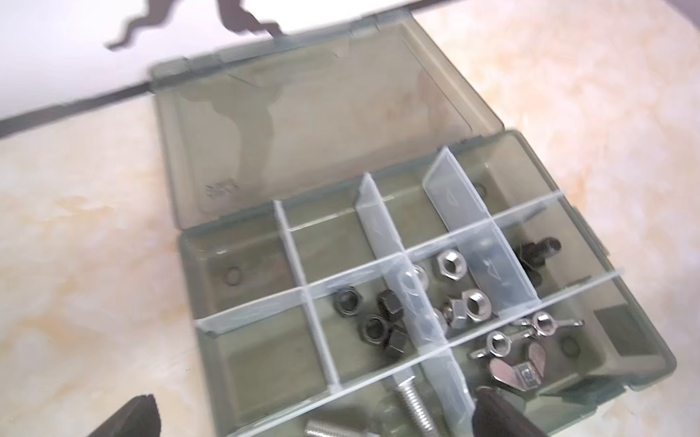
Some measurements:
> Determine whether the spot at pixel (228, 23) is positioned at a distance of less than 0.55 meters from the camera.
Yes
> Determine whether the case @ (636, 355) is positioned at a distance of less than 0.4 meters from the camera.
Yes
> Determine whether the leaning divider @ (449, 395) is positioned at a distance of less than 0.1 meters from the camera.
No
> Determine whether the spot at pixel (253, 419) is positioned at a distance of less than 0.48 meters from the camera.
Yes
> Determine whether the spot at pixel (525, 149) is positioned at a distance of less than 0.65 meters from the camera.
Yes
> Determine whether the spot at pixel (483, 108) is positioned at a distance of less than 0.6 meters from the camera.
Yes
